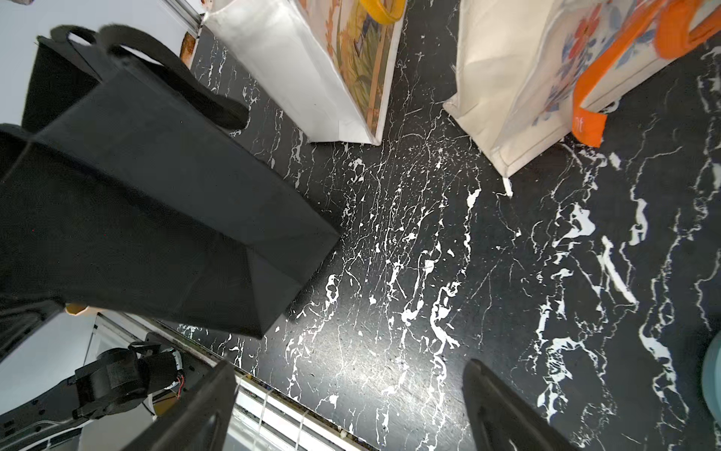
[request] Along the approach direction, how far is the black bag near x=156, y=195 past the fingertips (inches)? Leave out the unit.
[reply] 5.8
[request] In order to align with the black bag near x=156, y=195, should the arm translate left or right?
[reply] left
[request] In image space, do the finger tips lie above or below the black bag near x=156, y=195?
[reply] below
